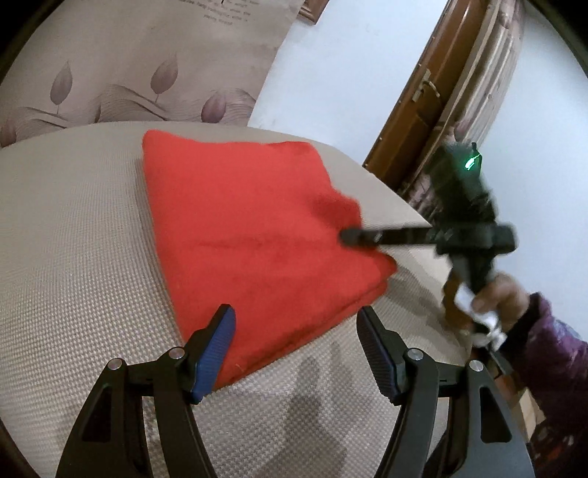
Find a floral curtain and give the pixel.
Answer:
[129, 66]

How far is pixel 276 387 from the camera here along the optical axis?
0.384 feet

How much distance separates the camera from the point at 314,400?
0.387ft

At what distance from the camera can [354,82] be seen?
53.4 centimetres

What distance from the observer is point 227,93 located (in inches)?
15.70

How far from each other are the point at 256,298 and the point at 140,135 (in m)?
0.349

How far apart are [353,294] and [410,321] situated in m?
0.096

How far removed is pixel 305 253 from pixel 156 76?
0.424m

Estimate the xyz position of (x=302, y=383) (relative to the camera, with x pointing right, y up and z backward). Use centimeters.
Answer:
(0.5, -8.7, -12.6)

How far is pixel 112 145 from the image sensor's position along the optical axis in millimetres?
230

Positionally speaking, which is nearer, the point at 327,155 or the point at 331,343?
the point at 331,343

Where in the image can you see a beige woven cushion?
(74, 276)

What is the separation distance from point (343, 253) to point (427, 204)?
3.977ft

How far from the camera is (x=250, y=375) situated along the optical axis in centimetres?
11.7

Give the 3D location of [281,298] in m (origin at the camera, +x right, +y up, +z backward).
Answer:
(-0.008, -0.034, -0.147)

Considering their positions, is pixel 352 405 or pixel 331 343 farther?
pixel 331 343

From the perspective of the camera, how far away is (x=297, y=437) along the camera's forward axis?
0.096 m

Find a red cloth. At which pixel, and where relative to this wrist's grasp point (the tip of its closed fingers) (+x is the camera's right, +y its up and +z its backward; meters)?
[254,235], offset (-0.031, 0.044, -0.042)

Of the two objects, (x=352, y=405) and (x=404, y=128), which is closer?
(x=352, y=405)

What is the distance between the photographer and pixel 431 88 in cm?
65.8
